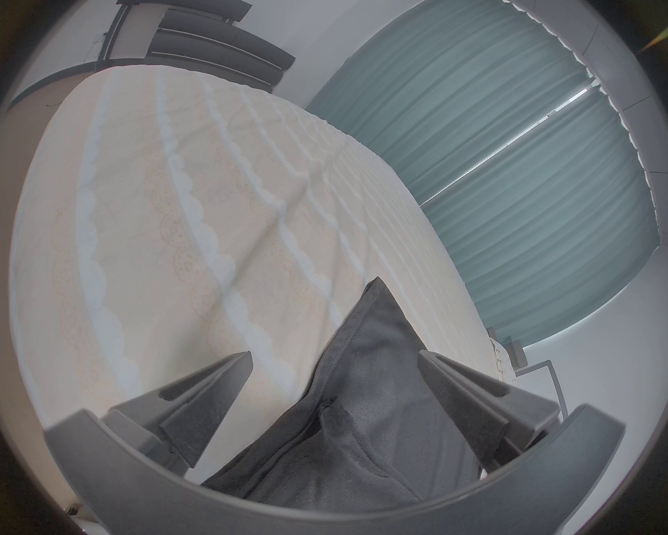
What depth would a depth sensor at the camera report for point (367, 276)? 9.2 in
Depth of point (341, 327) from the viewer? 6.4 in
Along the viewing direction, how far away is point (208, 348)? 3.3 in
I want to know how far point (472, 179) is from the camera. 42.5 in
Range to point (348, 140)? 23.2 in
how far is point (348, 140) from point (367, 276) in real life 23.7 in
